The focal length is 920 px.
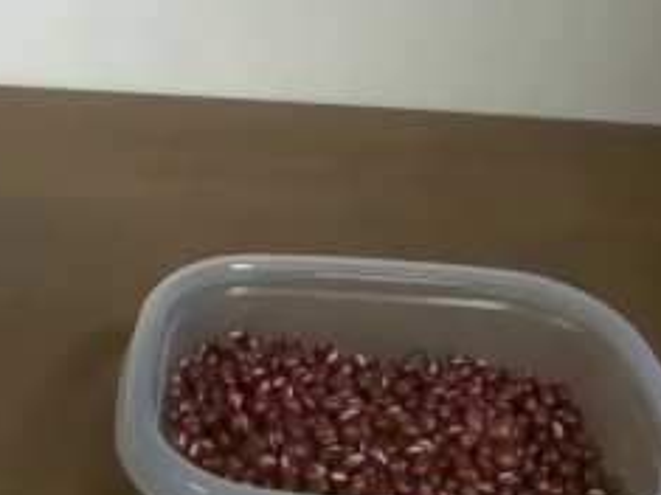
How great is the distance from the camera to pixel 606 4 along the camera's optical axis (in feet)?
1.962

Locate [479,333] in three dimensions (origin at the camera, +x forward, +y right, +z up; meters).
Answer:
(0.329, 0.051, -0.030)

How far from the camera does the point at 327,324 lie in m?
0.323

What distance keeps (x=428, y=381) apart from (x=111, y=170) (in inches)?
10.62

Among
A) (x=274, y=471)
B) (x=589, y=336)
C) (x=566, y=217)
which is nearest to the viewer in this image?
(x=274, y=471)

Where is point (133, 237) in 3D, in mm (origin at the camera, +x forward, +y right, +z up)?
(457, -101, 5)

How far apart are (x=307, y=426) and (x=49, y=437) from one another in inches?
4.31

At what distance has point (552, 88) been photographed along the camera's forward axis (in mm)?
627

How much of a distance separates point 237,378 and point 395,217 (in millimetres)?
223

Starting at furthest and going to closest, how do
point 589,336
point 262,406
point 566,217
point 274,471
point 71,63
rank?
point 71,63 > point 566,217 > point 589,336 > point 262,406 > point 274,471

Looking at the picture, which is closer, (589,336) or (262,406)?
(262,406)

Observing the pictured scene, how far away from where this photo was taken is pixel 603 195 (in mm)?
553

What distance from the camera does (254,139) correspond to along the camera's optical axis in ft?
1.861

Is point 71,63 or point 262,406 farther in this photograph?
point 71,63

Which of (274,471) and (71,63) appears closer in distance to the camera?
(274,471)

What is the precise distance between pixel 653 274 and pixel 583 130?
172 mm

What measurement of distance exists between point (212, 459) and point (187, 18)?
385mm

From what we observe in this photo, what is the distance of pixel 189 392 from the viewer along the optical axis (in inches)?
11.34

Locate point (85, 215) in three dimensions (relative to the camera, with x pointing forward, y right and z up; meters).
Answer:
(0.470, -0.130, 0.017)

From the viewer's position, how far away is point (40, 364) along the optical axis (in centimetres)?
36.7

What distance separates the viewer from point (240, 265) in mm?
312

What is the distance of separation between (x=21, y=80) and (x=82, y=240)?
203 millimetres

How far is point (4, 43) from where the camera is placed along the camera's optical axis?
0.582 metres
